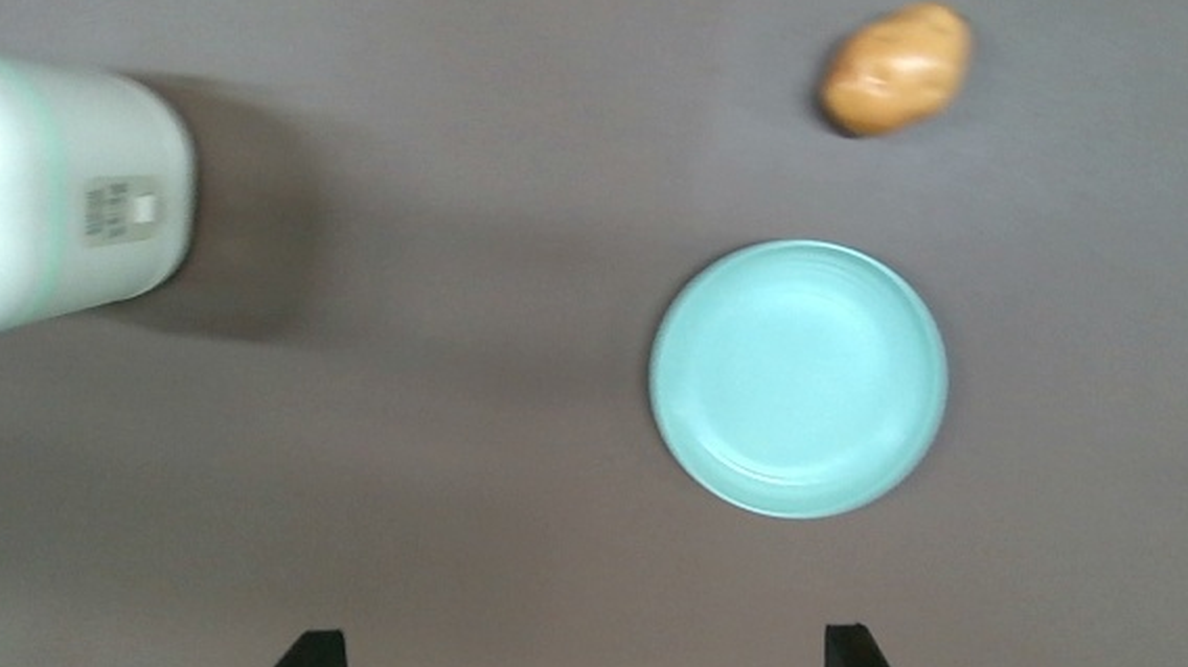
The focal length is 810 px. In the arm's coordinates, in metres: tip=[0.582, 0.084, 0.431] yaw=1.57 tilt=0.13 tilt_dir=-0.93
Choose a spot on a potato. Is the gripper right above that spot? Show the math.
Potato: pixel (898, 70)
Going straight down, the gripper lands at: (697, 295)
Gap right in the picture ≈ 0.123 m
Gap up in the picture ≈ 0.141 m
Picture right, in the arm's axes = (cos(yaw), sin(yaw)) = (cos(1.57), sin(1.57)) = (0.001, 1.000)
Picture up, in the arm's axes = (-sin(yaw), cos(yaw)) = (-1.000, 0.001)
Move = gap right × picture right + gap up × picture up = 0.123 × (0.001, 1.000) + 0.141 × (-1.000, 0.001) = (-0.141, 0.123) m
Goal = tip + move = (0.582, 0.084) + (-0.141, 0.123) = (0.441, 0.207) m
Distance to move = √((-0.141)² + 0.123²) = 0.187 m
Lined up (within 0.02 m)? 0.187 ≥ 0.02, so no
